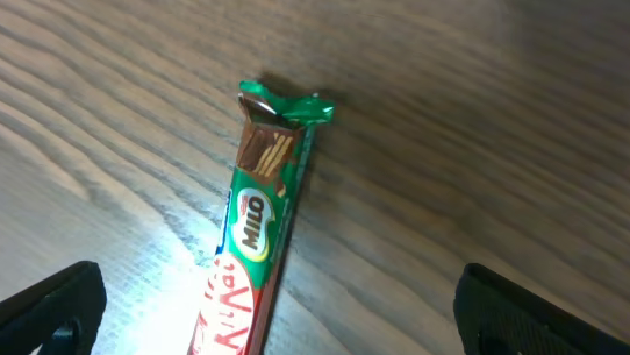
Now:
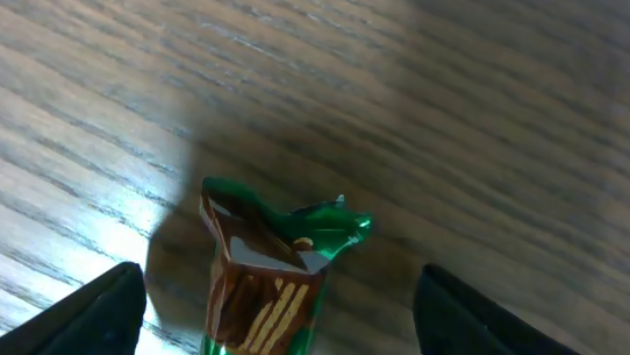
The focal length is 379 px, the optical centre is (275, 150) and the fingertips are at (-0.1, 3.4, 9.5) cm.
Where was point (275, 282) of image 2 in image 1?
[273, 134]
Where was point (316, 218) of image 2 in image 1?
[299, 104]
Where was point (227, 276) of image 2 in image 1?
[248, 129]
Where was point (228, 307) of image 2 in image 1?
[248, 148]
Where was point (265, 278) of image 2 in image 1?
[268, 132]
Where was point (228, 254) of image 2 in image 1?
[250, 120]
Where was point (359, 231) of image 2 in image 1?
[325, 115]
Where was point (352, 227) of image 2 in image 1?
[320, 110]
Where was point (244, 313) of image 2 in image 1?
[256, 152]
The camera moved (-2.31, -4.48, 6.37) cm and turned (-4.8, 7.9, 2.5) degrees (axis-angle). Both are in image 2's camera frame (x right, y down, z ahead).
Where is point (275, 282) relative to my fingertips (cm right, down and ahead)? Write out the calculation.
Same point in image 1: (273, 134)
Lens distortion: small
With the camera's turn undone = (273, 134) rotated by (4.8, -7.9, -2.5) degrees = (219, 103)
Shift in y = 103 - 282 = -179 px
Pixels from centre = 103 - 150 = -47 px
Depth = (focal length × move down - pixels from centre × move ahead) / shift = (379 × (-4.48) - (-47) × 6.37) / (-179) = (-1697.92 - (-299.39)) / (-179) = -1398.53 / (-179) = 7.8 cm
Right of the camera = (x - centre x) × depth / focal length = (275 - 275) × 7.8 / 379 = 0.0 cm
Down from the camera = (y - centre y) × depth / focal length = (282 - 150) × 7.8 / 379 = 2.7 cm
From the fingertips = (right, down, depth) - fingertips = (0.0, 2.7, 7.8) - (-0.1, 3.4, 9.5) = (0.1, -0.7, -1.7) cm
Between the fingers? maybe
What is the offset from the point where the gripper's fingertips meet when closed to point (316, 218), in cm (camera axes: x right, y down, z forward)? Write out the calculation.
Same point in image 1: (299, 104)
Lens distortion: small
With the camera's turn undone = (299, 104) rotated by (4.8, -7.9, -2.5) degrees = (244, 71)
Shift in y = 71 - 218 = -147 px
Pixels from centre = 71 - 150 = -79 px
Depth = (focal length × move down - pixels from centre × move ahead) / shift = (379 × (-4.48) - (-79) × 6.37) / (-147) = (-1697.92 - (-503.23)) / (-147) = -1194.69 / (-147) = 8.1 cm
Right of the camera = (x - centre x) × depth / focal length = (316 - 275) × 8.1 / 379 = 0.9 cm
Down from the camera = (y - centre y) × depth / focal length = (218 - 150) × 8.1 / 379 = 1.5 cm
From the fingertips = (right, down, depth) - fingertips = (0.9, 1.5, 8.1) - (-0.1, 3.4, 9.5) = (1.0, -1.9, -1.4) cm
Between the fingers? no
